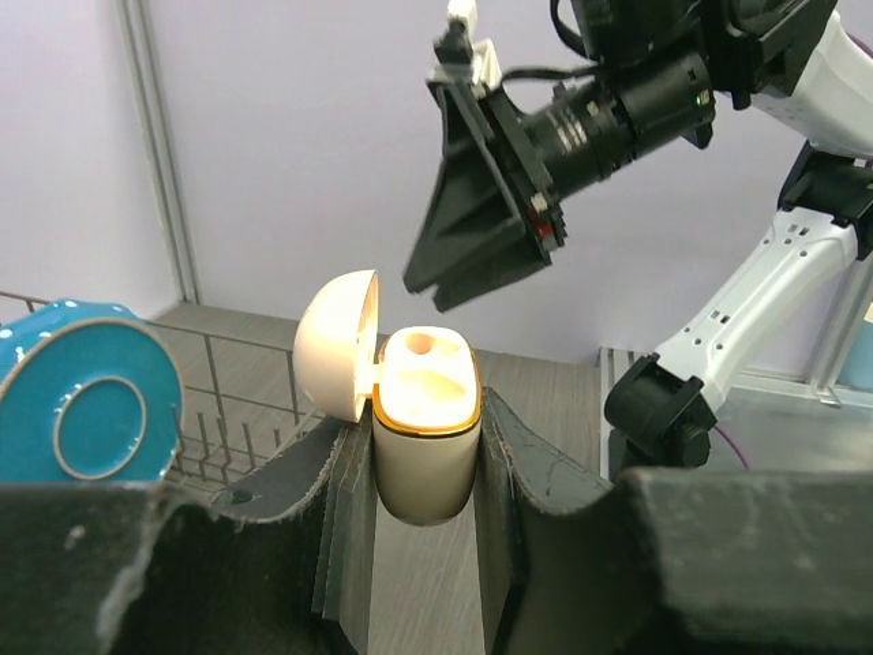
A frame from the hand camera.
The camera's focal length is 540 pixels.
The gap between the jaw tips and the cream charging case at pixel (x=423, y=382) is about 4 centimeters.
